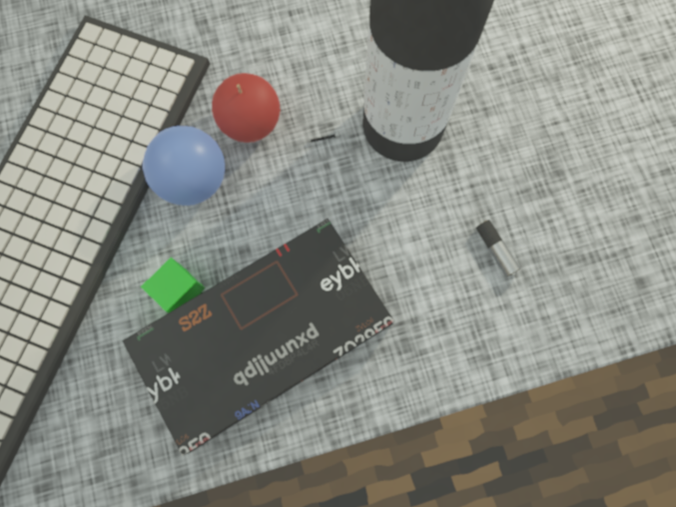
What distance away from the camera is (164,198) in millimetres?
463

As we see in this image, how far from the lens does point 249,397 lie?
436 mm

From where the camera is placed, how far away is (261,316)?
1.479 feet

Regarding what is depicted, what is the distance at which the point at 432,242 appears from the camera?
49.1 cm

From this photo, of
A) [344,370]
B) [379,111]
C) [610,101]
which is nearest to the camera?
[379,111]

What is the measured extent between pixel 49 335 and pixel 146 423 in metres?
0.107

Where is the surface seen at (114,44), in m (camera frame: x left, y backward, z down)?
(0.209, -0.522, -0.195)

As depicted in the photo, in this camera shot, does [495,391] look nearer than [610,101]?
Yes

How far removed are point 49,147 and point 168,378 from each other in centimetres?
23.6

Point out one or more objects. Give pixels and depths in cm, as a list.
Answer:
- box [256, 335]: 44.7 cm
- keyboard [47, 245]: 47.7 cm
- block [172, 285]: 45.3 cm
- ball [184, 166]: 44.3 cm

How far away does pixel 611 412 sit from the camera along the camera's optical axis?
4.418ft

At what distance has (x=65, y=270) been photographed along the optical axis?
1.558ft

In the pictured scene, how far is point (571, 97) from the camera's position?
0.521 m

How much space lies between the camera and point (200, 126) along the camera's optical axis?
20.46 inches

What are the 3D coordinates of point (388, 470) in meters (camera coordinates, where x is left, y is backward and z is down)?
(-0.120, -1.323, 0.513)

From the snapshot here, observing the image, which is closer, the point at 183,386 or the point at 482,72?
the point at 183,386

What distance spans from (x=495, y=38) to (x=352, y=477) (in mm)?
1082

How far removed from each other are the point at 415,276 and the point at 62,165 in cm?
32.6
